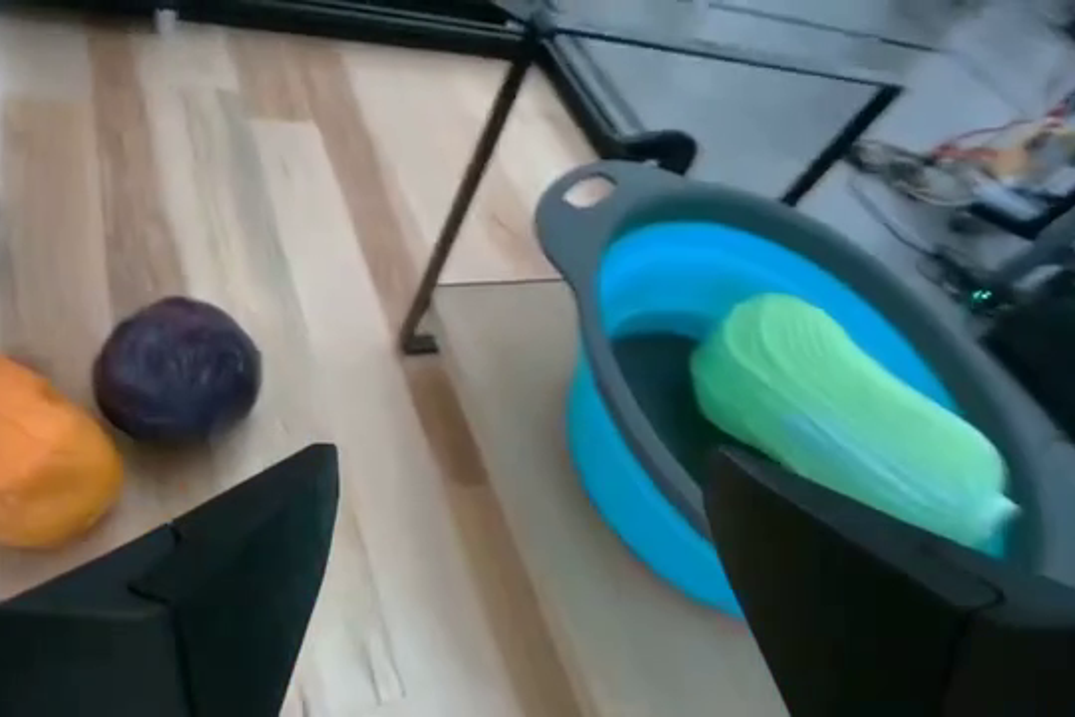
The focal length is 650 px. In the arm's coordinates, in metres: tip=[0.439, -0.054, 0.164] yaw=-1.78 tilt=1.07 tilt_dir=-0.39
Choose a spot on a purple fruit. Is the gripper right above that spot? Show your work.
Purple fruit: pixel (178, 369)
Spot straight below the gripper: (343, 698)
Gap right in the picture ≈ -0.083 m
Gap up in the picture ≈ 0.097 m
Picture right, in the arm's axes = (cos(yaw), sin(yaw)) = (cos(-1.78), sin(-1.78)) = (-0.208, -0.978)
Picture up, in the arm's axes = (-sin(yaw), cos(yaw)) = (0.978, -0.208)
Move = gap right * picture right + gap up * picture up = -0.083 * (-0.208, -0.978) + 0.097 * (0.978, -0.208) = (0.112, 0.061) m
Target = tip + move = (0.439, -0.054) + (0.112, 0.061) = (0.551, 0.007) m
Distance to move = sqrt(0.112^2 + 0.061^2) = 0.128 m
Lined up (within 0.02 m)? 0.128 >= 0.02, so no
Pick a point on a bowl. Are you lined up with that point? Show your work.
Bowl: pixel (622, 429)
Spot straight below the gripper: (343, 698)
Gap right in the picture ≈ 0.056 m
Gap up in the picture ≈ 0.053 m
Picture right, in the arm's axes = (cos(yaw), sin(yaw)) = (cos(-1.78), sin(-1.78)) = (-0.208, -0.978)
Picture up, in the arm's axes = (-sin(yaw), cos(yaw)) = (0.978, -0.208)
Move = gap right * picture right + gap up * picture up = 0.056 * (-0.208, -0.978) + 0.053 * (0.978, -0.208) = (0.040, -0.066) m
Target = tip + move = (0.439, -0.054) + (0.040, -0.066) = (0.479, -0.120) m
Distance to move = sqrt(0.040^2 + (-0.066)^2) = 0.077 m
Lined up (within 0.02 m)? 0.077 >= 0.02, so no
